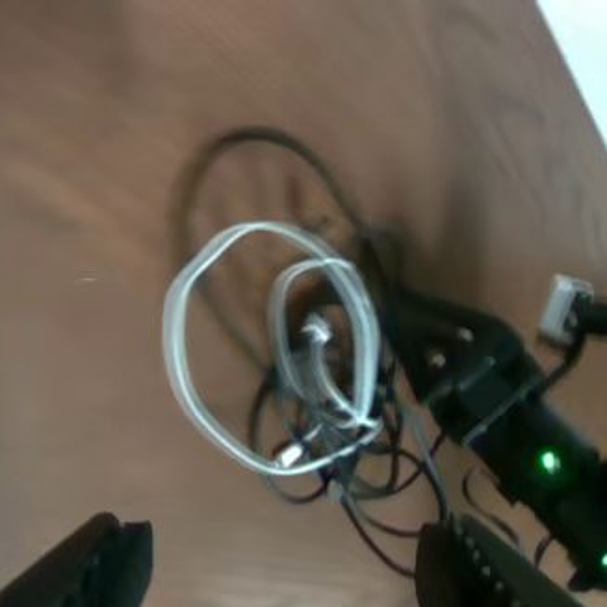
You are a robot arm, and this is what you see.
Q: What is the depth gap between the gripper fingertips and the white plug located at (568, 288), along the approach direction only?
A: Roughly 27.4 cm.
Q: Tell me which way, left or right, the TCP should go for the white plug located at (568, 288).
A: Right.
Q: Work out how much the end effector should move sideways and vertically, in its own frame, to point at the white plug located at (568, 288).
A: Right by 17.3 cm, then down by 6.4 cm.
